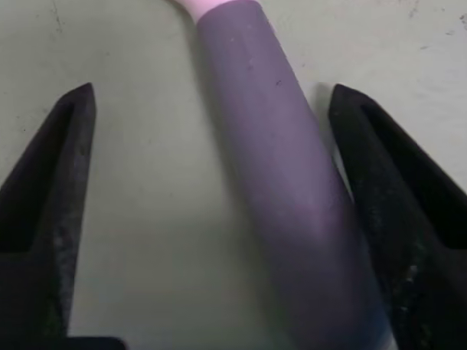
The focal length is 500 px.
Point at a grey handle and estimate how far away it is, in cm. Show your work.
Position in the image: (296, 195)
Endpoints: (245, 199), (335, 169)
Apparent span = √((335 - 245)² + (199 - 169)²) = 95 px
True span ≈ 2.1 cm
Depth = focal length × true span / apparent span = 500 × 2.1 / 95 = 11.1 cm
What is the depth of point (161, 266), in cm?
12.4
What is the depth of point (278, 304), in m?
0.12
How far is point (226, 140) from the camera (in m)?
0.13
